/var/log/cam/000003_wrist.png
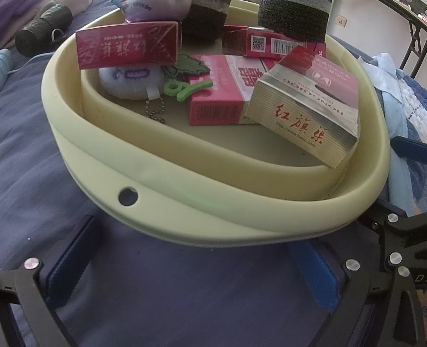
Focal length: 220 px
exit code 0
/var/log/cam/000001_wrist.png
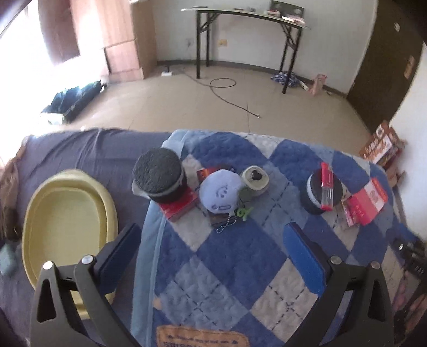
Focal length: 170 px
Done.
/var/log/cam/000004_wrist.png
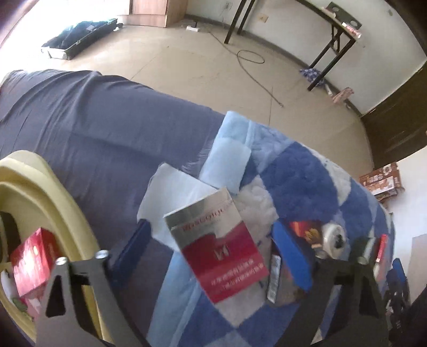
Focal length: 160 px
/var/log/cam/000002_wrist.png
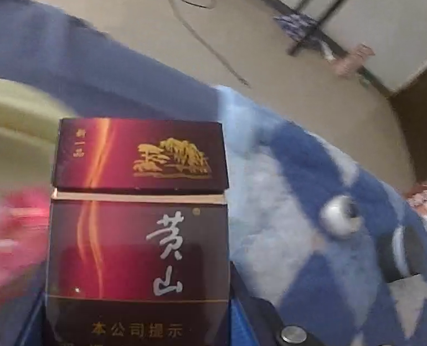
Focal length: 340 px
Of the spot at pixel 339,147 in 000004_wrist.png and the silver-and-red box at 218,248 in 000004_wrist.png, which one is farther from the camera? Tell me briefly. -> The spot at pixel 339,147 in 000004_wrist.png is the farther one.
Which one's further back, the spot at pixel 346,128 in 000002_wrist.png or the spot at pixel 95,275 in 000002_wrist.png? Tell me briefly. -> The spot at pixel 346,128 in 000002_wrist.png is more distant.
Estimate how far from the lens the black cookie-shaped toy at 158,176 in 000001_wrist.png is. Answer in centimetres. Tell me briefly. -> Close to 20.4 cm.
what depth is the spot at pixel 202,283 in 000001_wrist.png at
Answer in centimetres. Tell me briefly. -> Depth: 20.1 cm.
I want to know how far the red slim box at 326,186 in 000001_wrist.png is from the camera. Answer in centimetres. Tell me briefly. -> 21.6 cm, roughly.
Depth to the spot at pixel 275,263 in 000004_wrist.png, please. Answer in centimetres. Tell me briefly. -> Somewhere near 13.5 cm.
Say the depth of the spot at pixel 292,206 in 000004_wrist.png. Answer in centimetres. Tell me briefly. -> I'd say 16.7 cm.
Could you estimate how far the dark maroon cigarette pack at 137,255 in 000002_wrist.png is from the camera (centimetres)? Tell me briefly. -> Somewhere near 9.6 cm.
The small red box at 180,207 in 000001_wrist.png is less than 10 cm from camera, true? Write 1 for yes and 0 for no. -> 0
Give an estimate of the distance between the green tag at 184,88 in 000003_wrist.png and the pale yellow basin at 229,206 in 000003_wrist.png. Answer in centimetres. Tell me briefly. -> Estimated: 8.2 cm.
